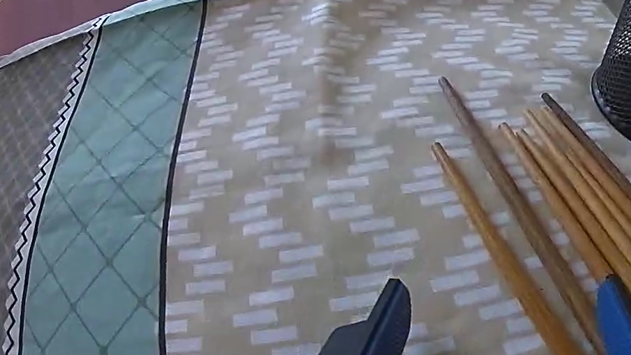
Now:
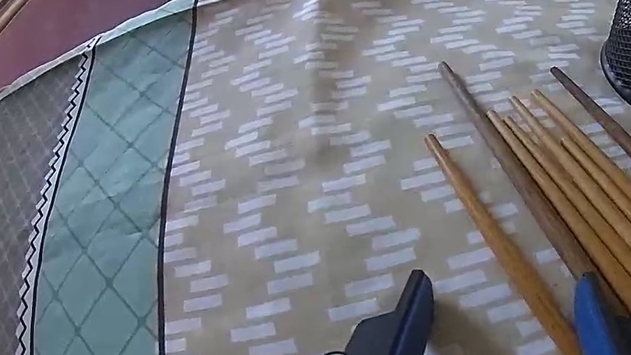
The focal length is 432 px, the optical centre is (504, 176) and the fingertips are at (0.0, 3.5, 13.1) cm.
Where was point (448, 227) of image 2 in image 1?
[445, 231]
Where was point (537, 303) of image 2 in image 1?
[530, 302]
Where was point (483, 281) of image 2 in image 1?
[477, 281]
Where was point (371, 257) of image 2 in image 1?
[373, 253]
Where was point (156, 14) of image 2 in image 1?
[166, 1]
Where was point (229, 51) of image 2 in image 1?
[237, 47]
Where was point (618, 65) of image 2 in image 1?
[608, 91]
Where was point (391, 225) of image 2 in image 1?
[392, 225]
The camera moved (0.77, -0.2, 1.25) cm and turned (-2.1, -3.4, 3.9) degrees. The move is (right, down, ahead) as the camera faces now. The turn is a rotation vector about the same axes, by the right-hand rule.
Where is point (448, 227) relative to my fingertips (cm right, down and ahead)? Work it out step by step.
In image 1: (445, 231)
Lens distortion: small
Without the rotation = (445, 231) rotated by (2.1, 3.4, -3.9) degrees = (474, 218)
Disparity in x = 474 - 448 = 26 px
Pixels from centre = 474 - 504 = -30 px
Depth = (focal length · move right - pixels from centre · move ahead) / disparity = (432 · 0.77 - (-30) · 1.25) / 26 = (332.64 - (-37.5)) / 26 = 370.14 / 26 = 14.2 cm
Right of the camera = (x - centre x) · depth / focal length = (448 - 504) · 14.2 / 432 = -1.8 cm
Down from the camera = (y - centre y) · depth / focal length = (227 - 176) · 14.2 / 432 = 1.7 cm
Offset = (right, down, depth) - fingertips = (-1.8, 1.7, 14.2) - (0.0, 3.5, 13.1) = (-1.8, -1.8, 1.1) cm
Is that point where the fingertips would close? no
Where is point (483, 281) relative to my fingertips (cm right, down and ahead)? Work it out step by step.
In image 1: (477, 281)
Lens distortion: small
Without the rotation = (477, 281) rotated by (2.1, 3.4, -3.9) degrees = (509, 265)
Disparity in x = 509 - 483 = 26 px
Pixels from centre = 509 - 504 = 5 px
Depth = (focal length · move right - pixels from centre · move ahead) / disparity = (432 · 0.77 - 5 · 1.25) / 26 = (332.64 - 6.25) / 26 = 326.39 / 26 = 12.6 cm
Right of the camera = (x - centre x) · depth / focal length = (483 - 504) · 12.6 / 432 = -0.6 cm
Down from the camera = (y - centre y) · depth / focal length = (281 - 176) · 12.6 / 432 = 3.1 cm
Offset = (right, down, depth) - fingertips = (-0.6, 3.1, 12.6) - (0.0, 3.5, 13.1) = (-0.6, -0.4, -0.5) cm
Is that point where the fingertips would close? yes
